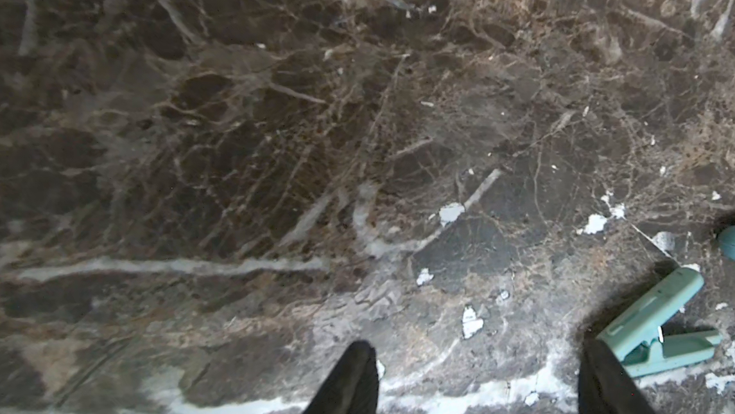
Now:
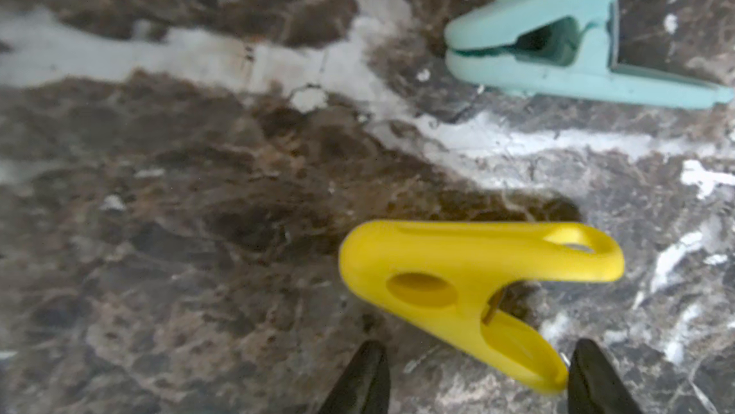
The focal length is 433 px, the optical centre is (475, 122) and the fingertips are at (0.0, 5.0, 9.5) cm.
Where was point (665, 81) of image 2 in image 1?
[690, 352]
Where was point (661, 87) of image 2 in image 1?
[689, 356]
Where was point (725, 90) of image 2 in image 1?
[718, 336]
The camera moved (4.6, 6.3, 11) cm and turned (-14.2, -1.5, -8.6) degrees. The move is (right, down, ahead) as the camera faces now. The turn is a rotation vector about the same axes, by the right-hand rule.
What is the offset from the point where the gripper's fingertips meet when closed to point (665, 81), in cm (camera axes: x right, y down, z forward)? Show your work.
Same point in image 1: (690, 352)
Lens distortion: small, but non-square pixels can throw off triangulation
Estimated depth ≈ 8.5 cm
Right of the camera = (x - centre x) · depth / focal length = (665 - 475) · 8.5 / 433 = 3.7 cm
Down from the camera = (y - centre y) · depth / focal length = (81 - 122) · 8.5 / 433 = -0.8 cm
From the fingertips = (right, down, depth) - fingertips = (3.7, -0.8, 8.5) - (0.0, 5.0, 9.5) = (3.7, -5.8, -1.0) cm
Would closing now pinch that exact spot? no
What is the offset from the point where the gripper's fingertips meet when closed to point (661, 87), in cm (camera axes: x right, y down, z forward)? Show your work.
Same point in image 1: (689, 356)
Lens distortion: small, but non-square pixels can throw off triangulation
Estimated depth ≈ 8.5 cm
Right of the camera = (x - centre x) · depth / focal length = (661 - 475) · 8.5 / 433 = 3.7 cm
Down from the camera = (y - centre y) · depth / focal length = (87 - 122) · 8.5 / 433 = -0.7 cm
From the fingertips = (right, down, depth) - fingertips = (3.7, -0.7, 8.5) - (0.0, 5.0, 9.5) = (3.7, -5.7, -1.0) cm
Would closing now pinch that exact spot? no
